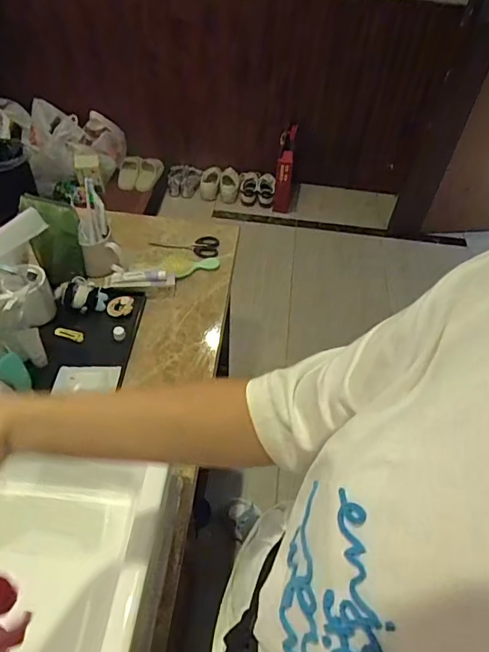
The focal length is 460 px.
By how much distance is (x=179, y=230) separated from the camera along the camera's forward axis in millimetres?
1034

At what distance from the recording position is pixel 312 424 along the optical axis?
0.323m

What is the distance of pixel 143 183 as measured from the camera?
2.010 metres

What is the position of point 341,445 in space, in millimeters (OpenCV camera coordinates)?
(60, 74, 287)

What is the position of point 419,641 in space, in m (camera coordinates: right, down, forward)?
(0.069, 0.124, 0.182)

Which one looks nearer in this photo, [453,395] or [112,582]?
[453,395]

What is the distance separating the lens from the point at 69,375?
788mm

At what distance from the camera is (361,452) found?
25.9 cm

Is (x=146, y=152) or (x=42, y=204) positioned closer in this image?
(x=42, y=204)

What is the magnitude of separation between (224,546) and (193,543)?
0.074 metres

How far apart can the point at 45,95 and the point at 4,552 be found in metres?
2.078

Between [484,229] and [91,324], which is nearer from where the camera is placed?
[91,324]

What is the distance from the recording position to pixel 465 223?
191.1 cm

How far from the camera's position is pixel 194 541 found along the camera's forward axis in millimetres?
1058

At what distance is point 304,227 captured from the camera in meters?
1.982

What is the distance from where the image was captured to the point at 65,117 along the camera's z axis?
1.998 metres

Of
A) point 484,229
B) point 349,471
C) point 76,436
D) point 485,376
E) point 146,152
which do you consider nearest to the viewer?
point 485,376

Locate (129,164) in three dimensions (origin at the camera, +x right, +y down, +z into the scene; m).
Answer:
(-0.526, -0.741, 2.113)

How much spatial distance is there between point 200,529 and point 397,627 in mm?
957

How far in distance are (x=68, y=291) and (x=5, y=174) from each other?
1216 millimetres

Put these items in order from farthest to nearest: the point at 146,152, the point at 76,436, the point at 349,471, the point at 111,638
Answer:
the point at 146,152
the point at 111,638
the point at 76,436
the point at 349,471

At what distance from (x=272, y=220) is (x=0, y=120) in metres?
1.196

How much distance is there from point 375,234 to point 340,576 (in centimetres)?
191.9
